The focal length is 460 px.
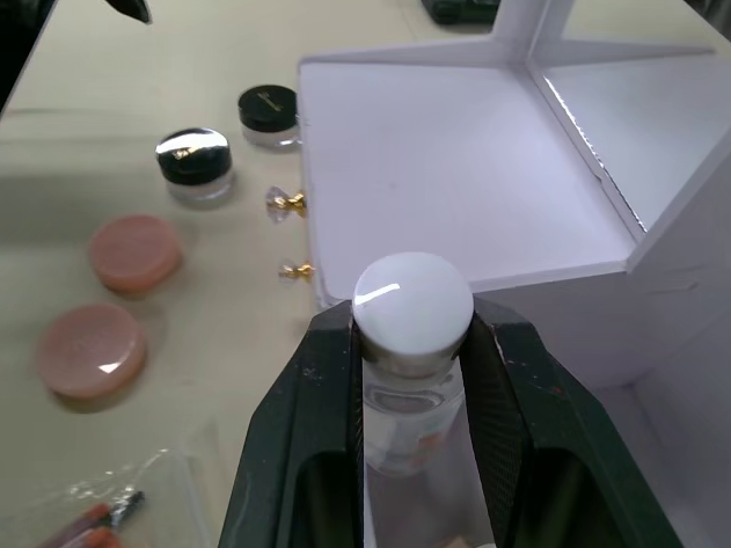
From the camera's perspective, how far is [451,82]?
0.243m

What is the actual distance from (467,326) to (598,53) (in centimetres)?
25.6

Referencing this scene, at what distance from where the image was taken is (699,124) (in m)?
0.225

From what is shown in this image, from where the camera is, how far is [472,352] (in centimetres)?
8.7

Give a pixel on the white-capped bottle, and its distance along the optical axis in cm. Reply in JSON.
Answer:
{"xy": [412, 344], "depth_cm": 8.2}

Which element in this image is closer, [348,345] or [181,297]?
[348,345]

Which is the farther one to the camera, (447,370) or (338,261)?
(338,261)

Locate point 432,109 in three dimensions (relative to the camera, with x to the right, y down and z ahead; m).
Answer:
(0.034, -0.083, 0.227)

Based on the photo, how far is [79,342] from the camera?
0.260 meters

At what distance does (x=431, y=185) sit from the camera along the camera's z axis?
0.194 m

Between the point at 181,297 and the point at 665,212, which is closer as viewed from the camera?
the point at 665,212

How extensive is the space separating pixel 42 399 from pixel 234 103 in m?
0.280

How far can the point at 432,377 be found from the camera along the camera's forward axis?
0.301ft

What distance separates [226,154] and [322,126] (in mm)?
149

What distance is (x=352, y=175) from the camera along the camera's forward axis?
7.67 inches

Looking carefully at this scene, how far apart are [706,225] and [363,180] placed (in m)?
0.123

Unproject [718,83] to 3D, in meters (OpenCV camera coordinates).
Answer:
(0.199, -0.107, 0.252)

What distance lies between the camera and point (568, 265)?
0.169m
